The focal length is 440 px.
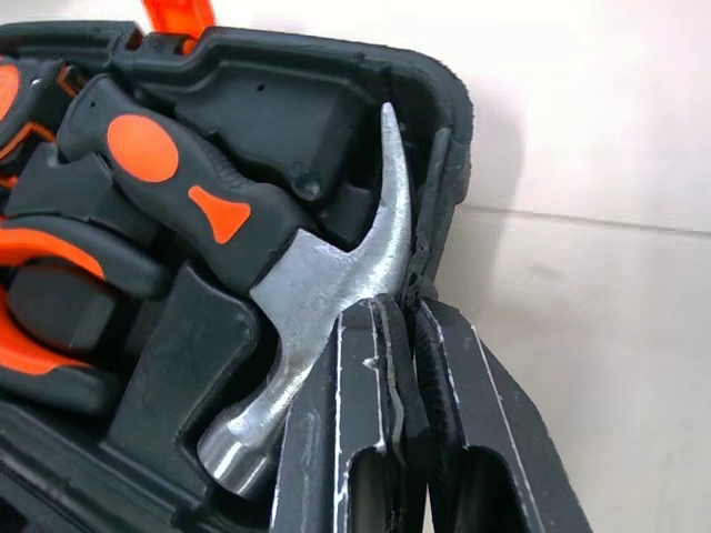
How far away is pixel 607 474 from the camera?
10.5 cm

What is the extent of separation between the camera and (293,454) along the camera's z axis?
5.8 cm

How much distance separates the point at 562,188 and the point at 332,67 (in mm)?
76

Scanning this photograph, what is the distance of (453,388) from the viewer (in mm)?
64

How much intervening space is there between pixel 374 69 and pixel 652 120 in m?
0.085

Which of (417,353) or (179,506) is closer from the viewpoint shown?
(417,353)

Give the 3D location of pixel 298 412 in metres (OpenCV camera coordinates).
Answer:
(-0.008, 0.021, 0.063)

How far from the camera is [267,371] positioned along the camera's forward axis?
114mm

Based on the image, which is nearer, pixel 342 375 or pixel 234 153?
pixel 342 375

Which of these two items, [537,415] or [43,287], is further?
[43,287]

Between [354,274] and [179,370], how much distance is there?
54 mm

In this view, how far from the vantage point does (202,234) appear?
118 millimetres

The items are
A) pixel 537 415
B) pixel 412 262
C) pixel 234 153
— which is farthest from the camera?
pixel 234 153

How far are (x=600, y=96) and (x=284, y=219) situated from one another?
0.106m

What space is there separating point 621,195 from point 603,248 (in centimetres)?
1.7

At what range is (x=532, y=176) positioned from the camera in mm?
134

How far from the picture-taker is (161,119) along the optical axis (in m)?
0.131

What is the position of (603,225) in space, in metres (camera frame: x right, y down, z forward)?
(0.071, -0.012, 0.124)

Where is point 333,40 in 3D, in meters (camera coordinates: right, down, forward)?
(-0.005, -0.064, 0.123)

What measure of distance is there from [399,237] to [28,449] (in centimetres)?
11.8

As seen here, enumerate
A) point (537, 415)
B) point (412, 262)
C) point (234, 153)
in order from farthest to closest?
1. point (234, 153)
2. point (412, 262)
3. point (537, 415)

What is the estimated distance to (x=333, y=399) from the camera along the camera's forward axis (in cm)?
6.3

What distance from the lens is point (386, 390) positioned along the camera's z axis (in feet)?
0.208
